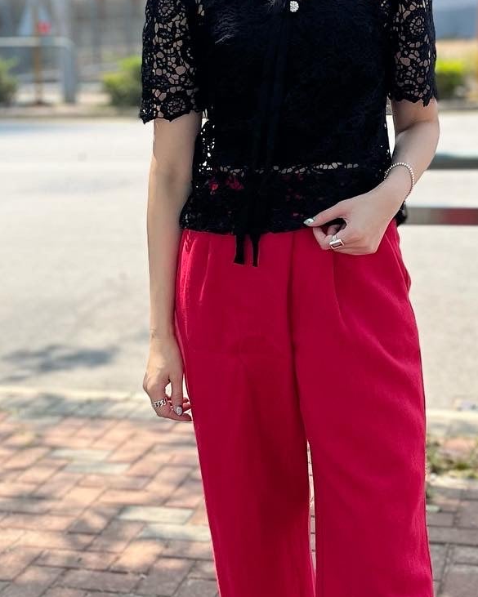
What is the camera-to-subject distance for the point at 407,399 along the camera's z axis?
6.69 ft

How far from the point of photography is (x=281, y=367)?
2.03 metres

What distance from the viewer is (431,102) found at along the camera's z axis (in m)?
2.17

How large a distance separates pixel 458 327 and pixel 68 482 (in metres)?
2.65

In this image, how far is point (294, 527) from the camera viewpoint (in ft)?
7.28

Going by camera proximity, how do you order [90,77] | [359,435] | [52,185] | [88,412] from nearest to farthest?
1. [359,435]
2. [88,412]
3. [52,185]
4. [90,77]

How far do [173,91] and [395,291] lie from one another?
1.61 ft

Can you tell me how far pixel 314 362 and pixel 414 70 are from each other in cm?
53

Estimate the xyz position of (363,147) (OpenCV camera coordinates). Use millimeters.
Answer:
(205, -249, 2053)

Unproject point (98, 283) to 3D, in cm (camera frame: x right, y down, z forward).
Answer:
(-81, -9, 733)

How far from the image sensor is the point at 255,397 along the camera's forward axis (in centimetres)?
207

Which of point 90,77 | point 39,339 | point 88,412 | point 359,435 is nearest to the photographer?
point 359,435

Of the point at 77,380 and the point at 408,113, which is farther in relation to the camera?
the point at 77,380

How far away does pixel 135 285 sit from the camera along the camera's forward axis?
7.24 meters

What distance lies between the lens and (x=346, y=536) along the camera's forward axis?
6.61ft

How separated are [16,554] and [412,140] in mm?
2052

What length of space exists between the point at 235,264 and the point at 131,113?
16.9 metres

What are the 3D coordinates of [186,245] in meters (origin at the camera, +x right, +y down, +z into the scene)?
(-0.09, -0.09, 2.12)

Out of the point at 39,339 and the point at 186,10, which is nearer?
the point at 186,10

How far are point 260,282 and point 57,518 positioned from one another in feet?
6.87

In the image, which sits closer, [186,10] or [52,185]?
[186,10]

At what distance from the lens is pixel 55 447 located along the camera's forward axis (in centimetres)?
455

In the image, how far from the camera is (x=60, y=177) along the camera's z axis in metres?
11.6
